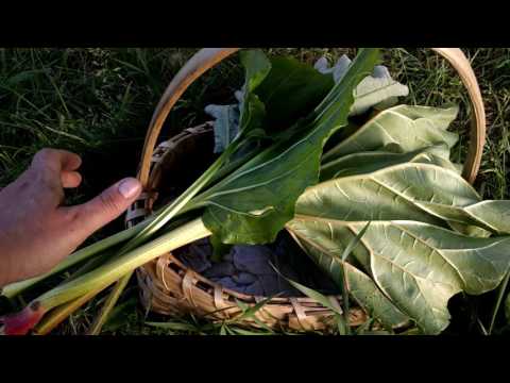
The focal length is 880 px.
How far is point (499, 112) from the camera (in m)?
1.020
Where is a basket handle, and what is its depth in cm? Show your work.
Location: (218, 54)
Edges: (160, 99), (482, 105)
Size in the image = √((482 − 160)² + (105 − 99)²) = 322 px
True size ≈ 28.3 cm
Depth = focal length × true size / size in the image = 880 × 28.3 / 322 = 77.3 cm
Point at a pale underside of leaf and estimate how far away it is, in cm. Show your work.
Location: (398, 132)
Edges: (324, 154), (454, 118)
Size in the image = √((454 − 324)² + (154 − 118)²) = 135 px
True size ≈ 13.4 cm
Depth = focal length × true size / size in the image = 880 × 13.4 / 135 = 87.3 cm
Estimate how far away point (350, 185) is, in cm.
83.6
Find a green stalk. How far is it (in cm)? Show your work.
Location: (157, 225)
Edges: (89, 333), (244, 139)
Size in the image = √((244 − 89)² + (333 − 139)²) = 248 px
True size ≈ 23.5 cm
Depth = focal length × true size / size in the image = 880 × 23.5 / 248 = 83.4 cm
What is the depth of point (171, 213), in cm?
83.1
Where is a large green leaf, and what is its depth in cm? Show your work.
Location: (281, 170)
Edges: (221, 238), (376, 51)
Size in the image = √((376 − 221)² + (238 − 51)²) = 243 px
True size ≈ 21.7 cm
Depth = focal length × true size / size in the image = 880 × 21.7 / 243 = 78.6 cm
